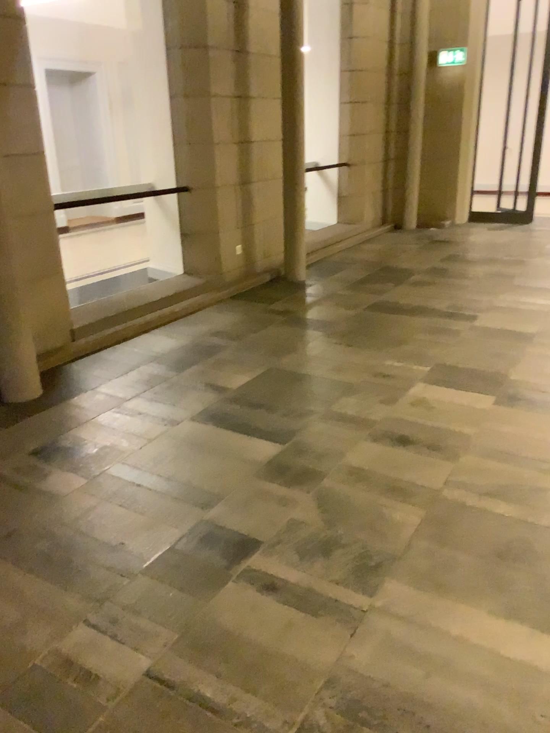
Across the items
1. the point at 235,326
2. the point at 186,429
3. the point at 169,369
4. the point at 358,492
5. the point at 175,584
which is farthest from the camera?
the point at 235,326

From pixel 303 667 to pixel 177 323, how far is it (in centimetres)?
339

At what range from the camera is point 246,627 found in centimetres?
186

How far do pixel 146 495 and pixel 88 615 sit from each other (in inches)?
27.0

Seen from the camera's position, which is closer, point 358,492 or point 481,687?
point 481,687

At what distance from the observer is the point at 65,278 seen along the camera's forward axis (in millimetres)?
4707

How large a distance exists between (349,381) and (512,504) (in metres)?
1.40

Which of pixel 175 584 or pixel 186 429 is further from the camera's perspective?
pixel 186 429

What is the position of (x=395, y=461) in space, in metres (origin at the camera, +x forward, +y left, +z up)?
(2.80, -0.56, -0.47)

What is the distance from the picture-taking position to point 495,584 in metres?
2.02

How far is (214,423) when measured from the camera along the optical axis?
3.18m

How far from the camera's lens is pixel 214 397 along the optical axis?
3480mm

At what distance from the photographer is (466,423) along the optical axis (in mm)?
3109

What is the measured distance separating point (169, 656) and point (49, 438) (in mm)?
1598

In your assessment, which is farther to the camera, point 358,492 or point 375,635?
point 358,492

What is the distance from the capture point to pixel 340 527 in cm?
234

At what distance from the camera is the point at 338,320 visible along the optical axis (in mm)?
4777

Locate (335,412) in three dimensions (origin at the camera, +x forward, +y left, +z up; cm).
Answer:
(328, -33, -29)

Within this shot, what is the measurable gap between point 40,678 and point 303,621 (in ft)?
2.54

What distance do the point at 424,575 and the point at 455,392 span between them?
159cm

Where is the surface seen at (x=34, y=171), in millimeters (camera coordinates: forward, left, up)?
(3375, 1332, 1039)

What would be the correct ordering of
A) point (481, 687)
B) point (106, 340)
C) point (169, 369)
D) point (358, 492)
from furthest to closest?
point (106, 340), point (169, 369), point (358, 492), point (481, 687)

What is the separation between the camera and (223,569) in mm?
2115
